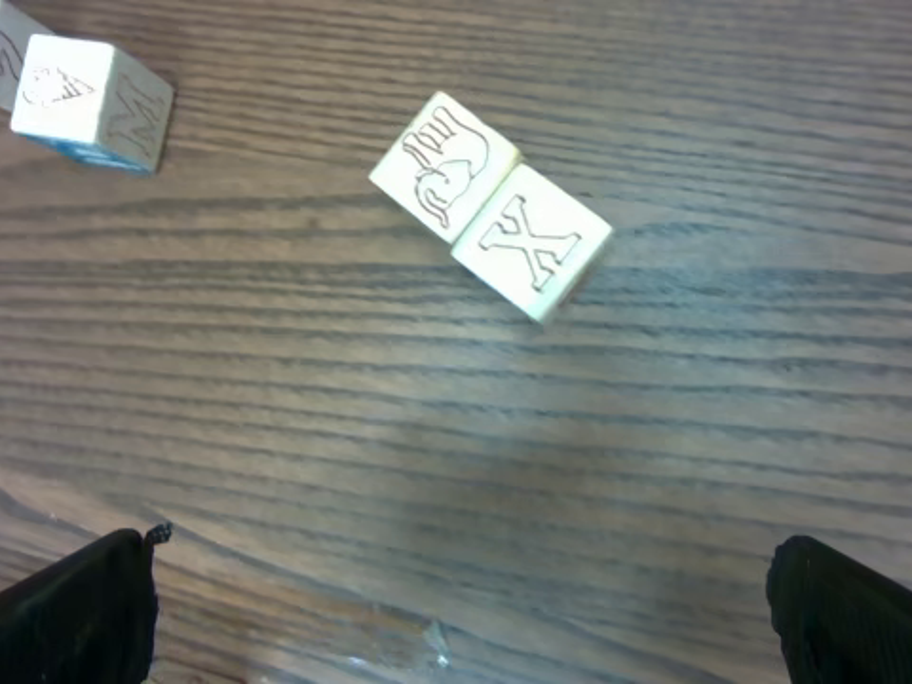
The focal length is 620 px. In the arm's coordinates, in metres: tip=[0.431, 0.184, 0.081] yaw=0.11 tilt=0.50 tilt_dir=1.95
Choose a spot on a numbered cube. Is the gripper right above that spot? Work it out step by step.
Numbered cube: pixel (531, 244)
Going straight down, the gripper lands at: (521, 474)
Error right in the picture ≈ 0.005 m
Error up in the picture ≈ 0.062 m
Picture right, in the arm's axes = (cos(yaw), sin(yaw)) = (cos(0.11), sin(0.11)) = (0.994, 0.110)
Picture up, in the arm's axes = (-sin(yaw), cos(yaw)) = (-0.110, 0.994)
Move = error right · picture right + error up · picture up = 0.005 · (0.994, 0.110) + 0.062 · (-0.110, 0.994) = (-0.002, 0.062) m
Goal = tip + move = (0.431, 0.184) + (-0.002, 0.062) = (0.429, 0.246) m
Length of the move = √((-0.002)² + 0.062²) = 0.062 m
Lined up (within 0.02 m)? 0.062 ≥ 0.02, so no
